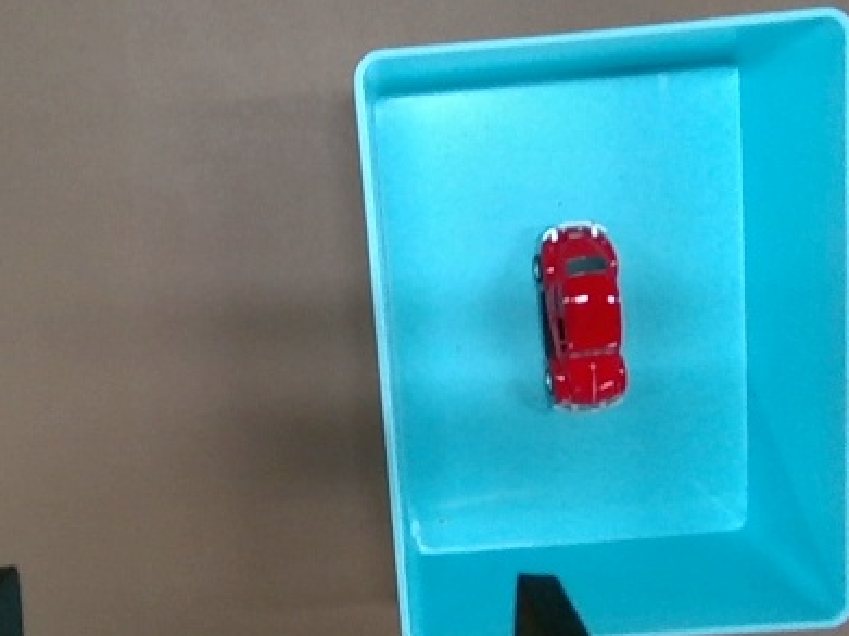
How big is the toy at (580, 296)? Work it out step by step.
Real size ≈ 11.0 cm
Endpoints: (573, 223), (591, 407)
Apparent size = √((591 - 573)² + (407 - 223)²) = 185 px
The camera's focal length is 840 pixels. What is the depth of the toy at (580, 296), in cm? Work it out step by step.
Depth = focal length · real size / apparent size = 840 · 11.0 / 185 = 49.9 cm
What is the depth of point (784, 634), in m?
0.547
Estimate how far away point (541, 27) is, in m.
0.499
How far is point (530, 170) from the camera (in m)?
0.510
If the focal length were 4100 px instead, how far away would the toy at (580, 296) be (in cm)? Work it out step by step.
Depth = focal length · real size / apparent size = 4100 · 11.0 / 185 = 243.8 cm
